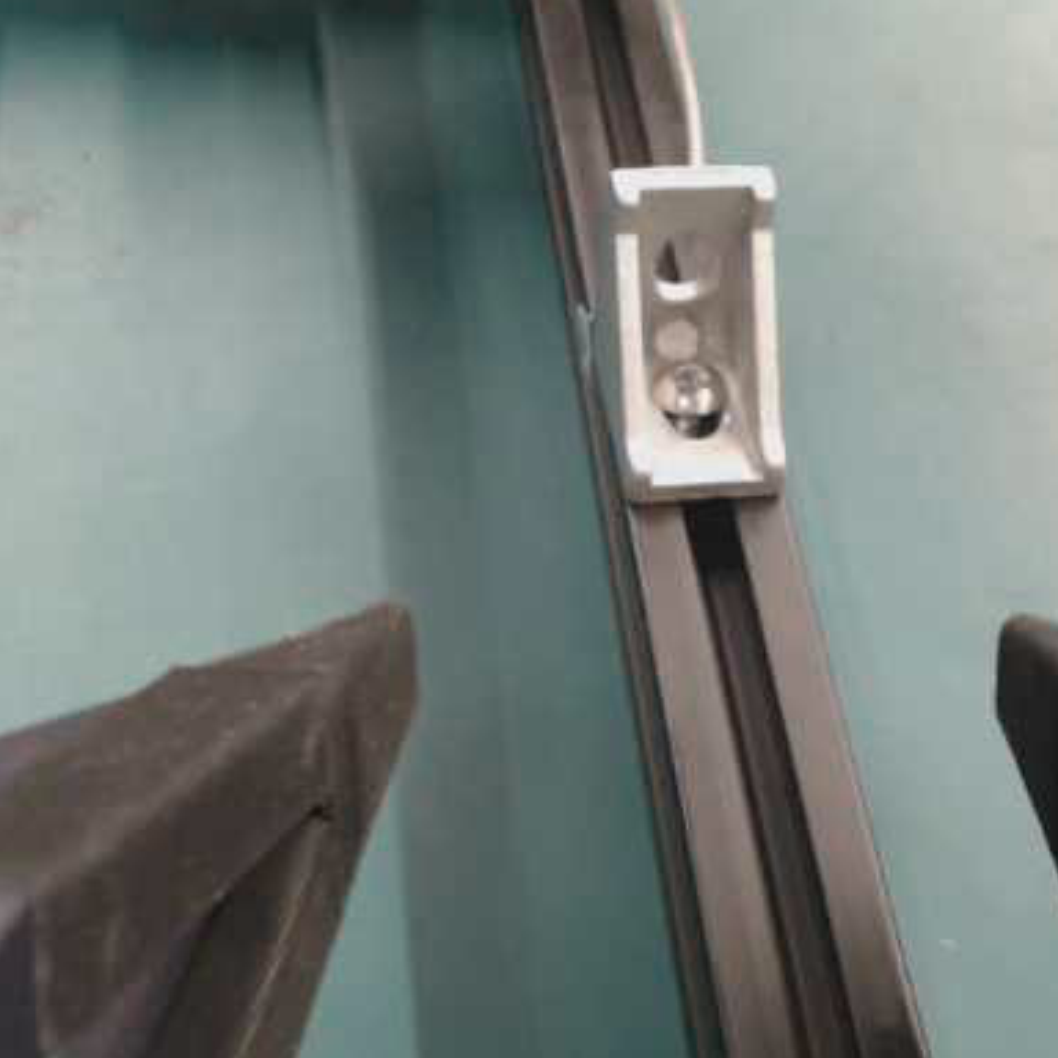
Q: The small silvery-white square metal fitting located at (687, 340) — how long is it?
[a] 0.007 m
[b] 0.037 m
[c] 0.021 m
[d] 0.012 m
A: [b] 0.037 m
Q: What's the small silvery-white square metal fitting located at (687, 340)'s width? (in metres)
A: 0.021 m
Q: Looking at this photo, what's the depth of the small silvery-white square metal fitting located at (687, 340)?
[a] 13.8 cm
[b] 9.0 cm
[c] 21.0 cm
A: [c] 21.0 cm
